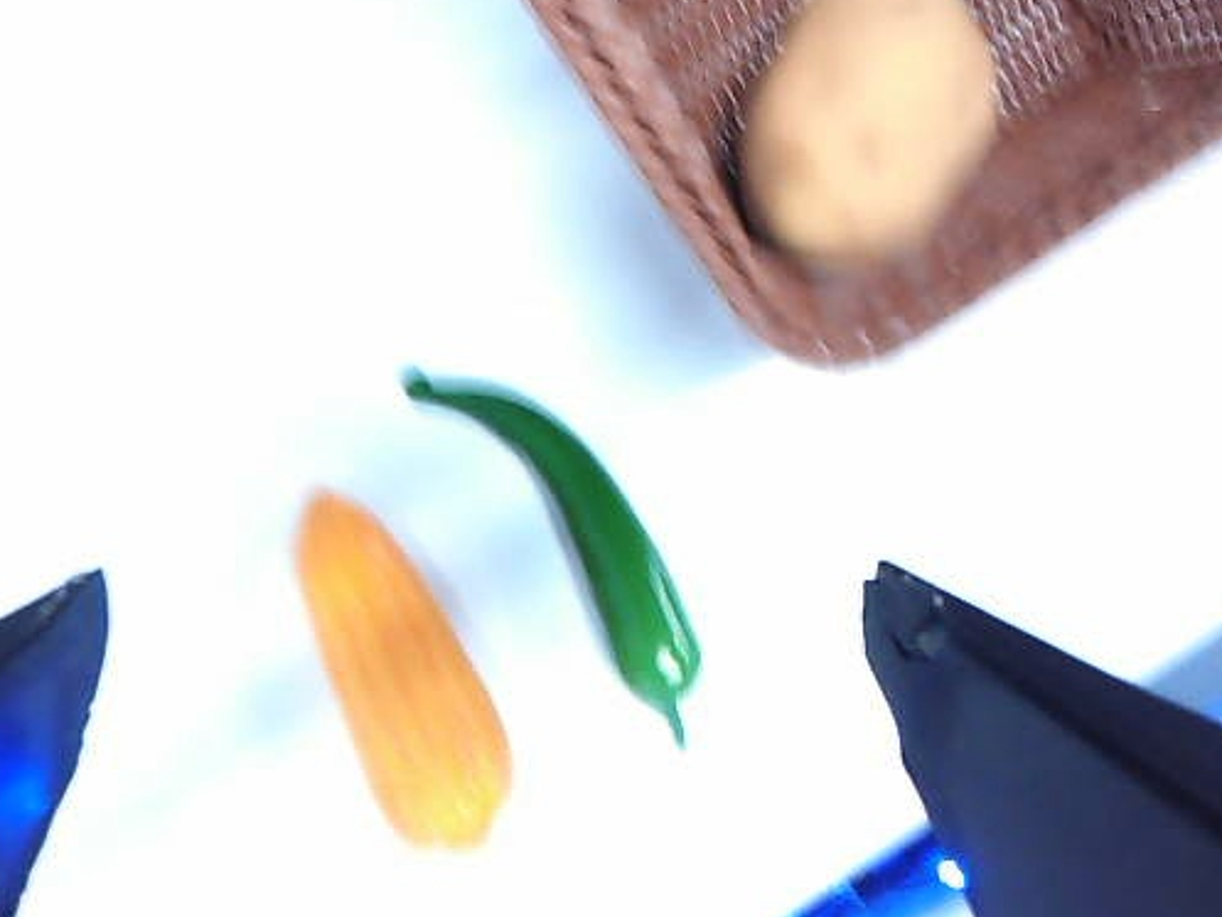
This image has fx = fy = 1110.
The corn remains still. In the picture, must the tan potato travel down or up to get to it? Answer: down
What horizontal direction, left or right, takes the tan potato to the corn in this picture? Answer: left
Is the measured width of the corn below 0.8 in? Write 1 for yes and 0 for no. Answer: 0
